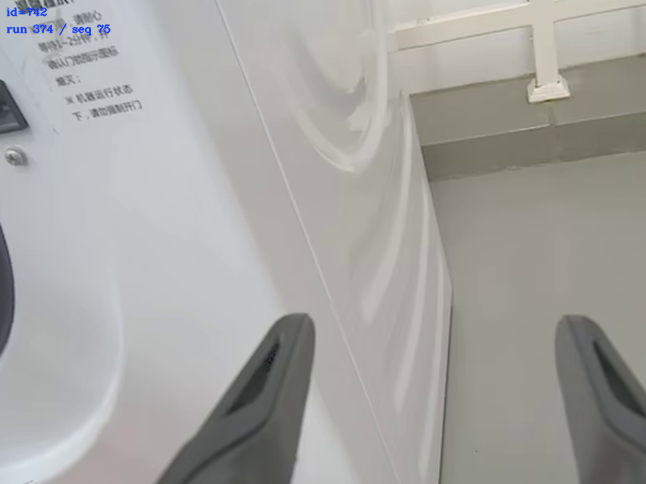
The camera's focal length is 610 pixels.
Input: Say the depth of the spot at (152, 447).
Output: 37.7 centimeters
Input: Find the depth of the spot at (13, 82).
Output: 27.3 centimeters
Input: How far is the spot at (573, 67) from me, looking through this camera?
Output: 111.4 centimeters
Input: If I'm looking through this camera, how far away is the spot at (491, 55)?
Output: 108.3 centimeters
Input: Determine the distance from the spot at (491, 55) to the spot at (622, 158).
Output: 30.5 centimeters
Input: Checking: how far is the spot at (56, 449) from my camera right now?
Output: 41.8 centimeters
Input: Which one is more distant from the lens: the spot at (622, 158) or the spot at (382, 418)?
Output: The spot at (622, 158)
